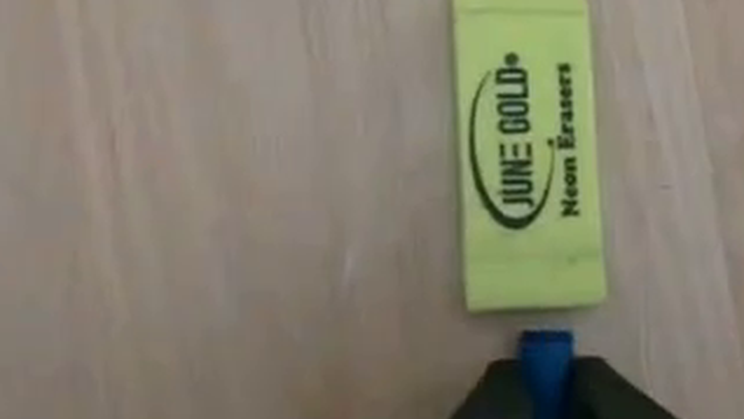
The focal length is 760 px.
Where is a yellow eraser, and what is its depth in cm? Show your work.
Location: (525, 83)
Edges: (460, 147), (596, 141)
Size in the image = √((596 - 460)² + (147 - 141)²) = 136 px
True size ≈ 1.7 cm
Distance from the camera = focal length × true size / size in the image = 760 × 1.7 / 136 = 9.5 cm
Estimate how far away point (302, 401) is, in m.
0.09
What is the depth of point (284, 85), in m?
0.09
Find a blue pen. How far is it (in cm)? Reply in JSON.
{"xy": [546, 349], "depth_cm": 9.0}
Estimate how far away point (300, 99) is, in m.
0.09
